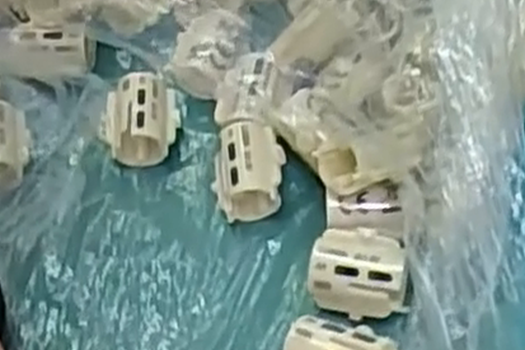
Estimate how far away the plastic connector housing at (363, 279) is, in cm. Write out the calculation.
Edges: (307, 274), (407, 274)
True span ≈ 2.3 cm
Apparent span = 407 − 307 = 100 px
Focal length ≈ 920 px
Distance from the camera = focal length × true span ÷ apparent span = 920 × 2.3 ÷ 100 = 21.2 cm
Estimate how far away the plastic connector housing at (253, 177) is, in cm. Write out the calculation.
Edges: (249, 120), (249, 222)
True span ≈ 2.5 cm
Apparent span = 222 − 120 = 102 px
Distance from the camera = focal length × true span ÷ apparent span = 920 × 2.5 ÷ 102 = 22.5 cm
